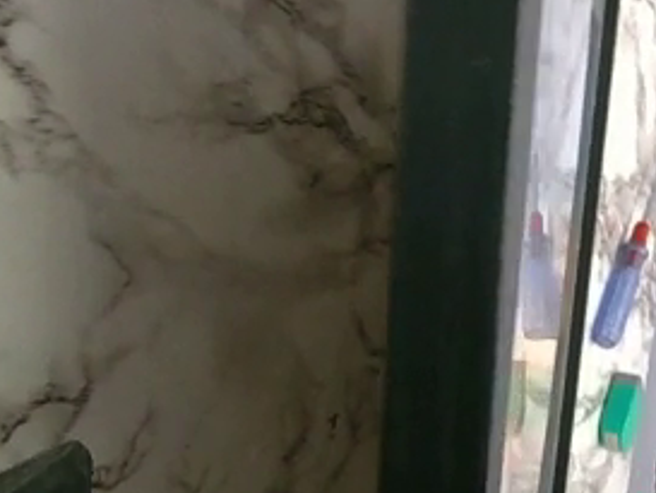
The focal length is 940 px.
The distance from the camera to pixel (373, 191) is 32.4cm.
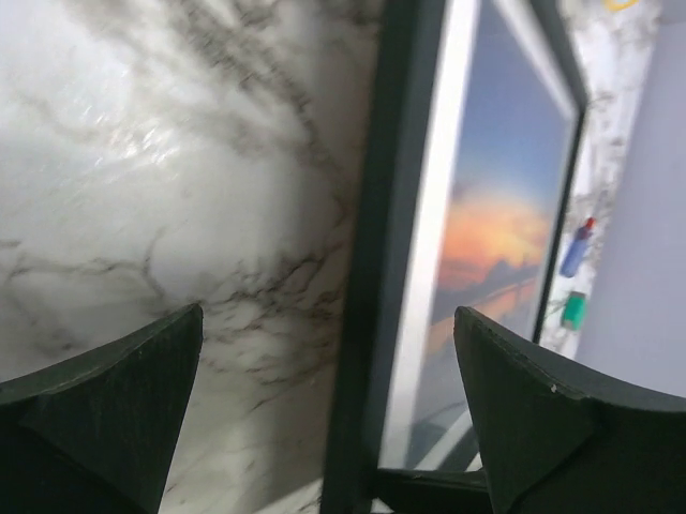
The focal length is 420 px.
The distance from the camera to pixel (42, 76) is 12.4cm.
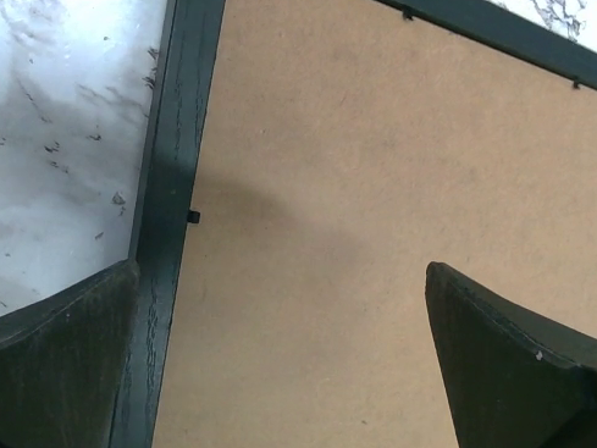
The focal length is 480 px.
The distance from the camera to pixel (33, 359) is 9.2cm.
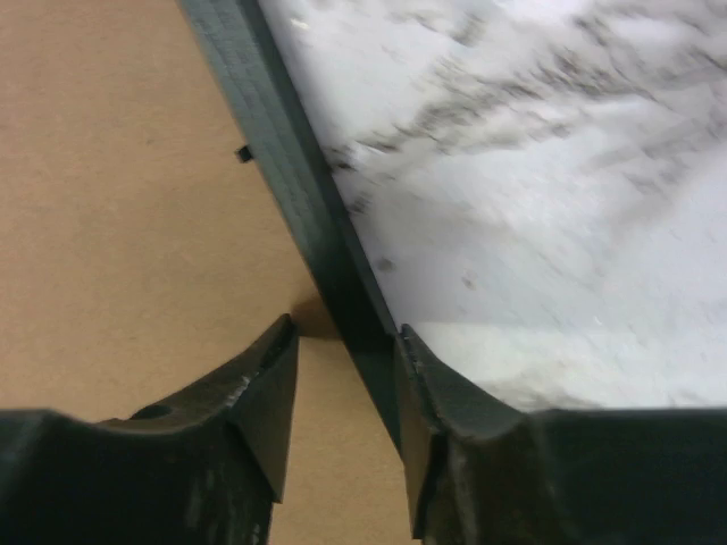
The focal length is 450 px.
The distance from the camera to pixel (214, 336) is 17.0cm.
